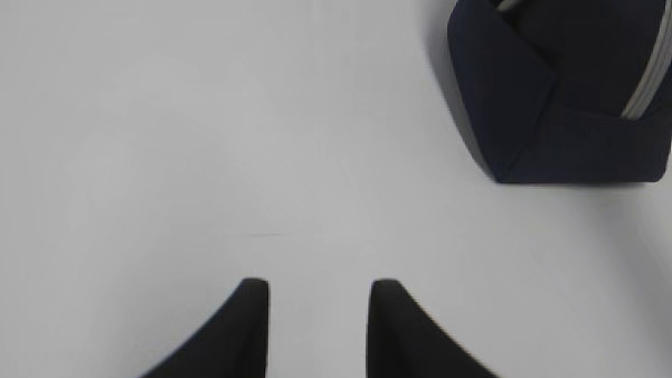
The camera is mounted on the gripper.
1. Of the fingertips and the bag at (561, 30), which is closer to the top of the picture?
the bag at (561, 30)
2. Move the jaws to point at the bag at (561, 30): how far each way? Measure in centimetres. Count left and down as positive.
(-16.5, -4.3)
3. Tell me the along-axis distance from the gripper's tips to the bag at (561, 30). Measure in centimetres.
29.5
